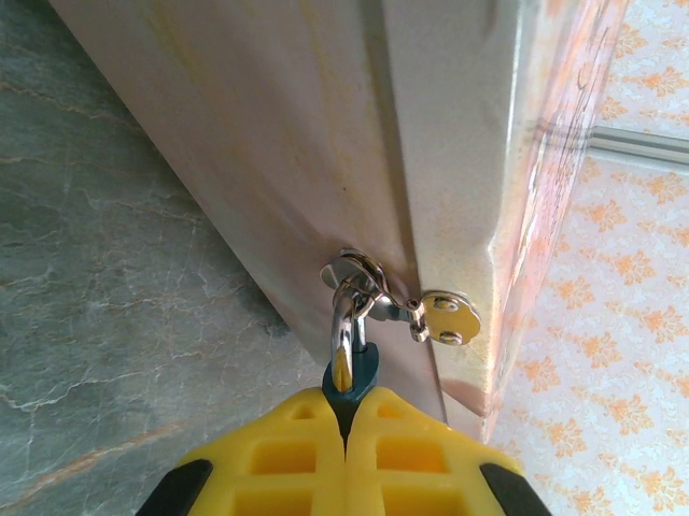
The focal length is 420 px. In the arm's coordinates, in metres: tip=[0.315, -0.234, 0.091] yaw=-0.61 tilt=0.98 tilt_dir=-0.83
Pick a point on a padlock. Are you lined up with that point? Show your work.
Padlock: at (350, 378)
Spot straight below the gripper: (137, 288)
Gap right in the image: about 0.001 m
Gap up in the image: about 0.012 m (measured parallel to the ground, though from here the point appears below the landing spot)
Image right, in the arm's axes = (cos(yaw), sin(yaw)) = (cos(-0.61), sin(-0.61)) = (0.820, -0.573)
Image up, in the arm's axes = (-sin(yaw), cos(yaw)) = (0.573, 0.820)
Move = gap right * image right + gap up * image up = 0.001 * (0.820, -0.573) + 0.012 * (0.573, 0.820) = (0.008, 0.009) m
Goal = tip + move = (0.315, -0.234) + (0.008, 0.009) = (0.323, -0.225) m
Distance to move = sqrt(0.008^2 + 0.009^2) = 0.012 m
Lined up (within 0.02 m)? 0.012 < 0.02, so yes
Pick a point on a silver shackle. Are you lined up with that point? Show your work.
Silver shackle: at (345, 316)
Spot straight below the gripper: (137, 288)
Gap right in the image: about 0.007 m
Gap up in the image: about 0.021 m (measured parallel to the ground, though from here the point appears below the landing spot)
Image right, in the arm's axes = (cos(yaw), sin(yaw)) = (cos(-0.61), sin(-0.61)) = (0.820, -0.573)
Image up, in the arm's axes = (-sin(yaw), cos(yaw)) = (0.573, 0.820)
Move = gap right * image right + gap up * image up = 0.007 * (0.820, -0.573) + 0.021 * (0.573, 0.820) = (0.018, 0.013) m
Goal = tip + move = (0.315, -0.234) + (0.018, 0.013) = (0.333, -0.221) m
Distance to move = sqrt(0.018^2 + 0.013^2) = 0.022 m
Lined up (within 0.02 m)? 0.022 >= 0.02, so no
